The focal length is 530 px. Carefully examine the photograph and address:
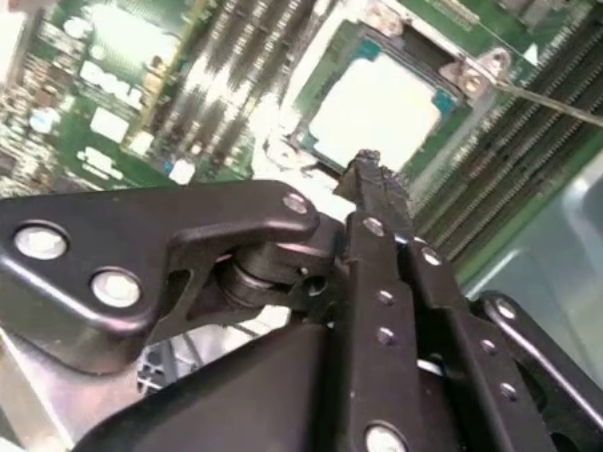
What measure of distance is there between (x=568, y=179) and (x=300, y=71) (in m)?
0.128

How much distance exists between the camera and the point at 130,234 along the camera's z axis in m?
0.081

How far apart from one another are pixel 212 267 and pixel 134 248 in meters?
0.033

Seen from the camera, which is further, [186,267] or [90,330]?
[186,267]

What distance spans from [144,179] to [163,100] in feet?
0.141

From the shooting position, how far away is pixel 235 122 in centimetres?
22.9

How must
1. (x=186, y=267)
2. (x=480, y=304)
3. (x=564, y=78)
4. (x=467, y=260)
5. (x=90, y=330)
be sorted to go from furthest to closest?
(x=467, y=260) > (x=564, y=78) > (x=480, y=304) > (x=186, y=267) > (x=90, y=330)

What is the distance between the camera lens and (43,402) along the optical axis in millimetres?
66

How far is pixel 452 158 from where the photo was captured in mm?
231

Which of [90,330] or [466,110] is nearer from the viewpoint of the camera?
[90,330]

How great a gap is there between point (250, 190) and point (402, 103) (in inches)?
4.82

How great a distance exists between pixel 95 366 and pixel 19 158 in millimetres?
214

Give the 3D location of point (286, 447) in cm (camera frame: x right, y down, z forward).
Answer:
(-0.2, 2.7, 6.4)

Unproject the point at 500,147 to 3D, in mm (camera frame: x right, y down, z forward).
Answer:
(87, -34, 226)

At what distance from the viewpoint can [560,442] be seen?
0.101 m

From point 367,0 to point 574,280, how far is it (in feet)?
0.444

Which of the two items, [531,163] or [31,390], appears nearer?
[31,390]

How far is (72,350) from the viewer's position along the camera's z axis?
0.068 meters

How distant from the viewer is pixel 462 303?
0.371 feet

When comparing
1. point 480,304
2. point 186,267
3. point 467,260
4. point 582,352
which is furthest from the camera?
point 467,260

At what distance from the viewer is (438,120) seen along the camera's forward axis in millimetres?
217

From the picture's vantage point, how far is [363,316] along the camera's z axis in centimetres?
8.4

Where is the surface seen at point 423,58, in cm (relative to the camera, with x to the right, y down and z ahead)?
(4.9, -6.7, 20.9)
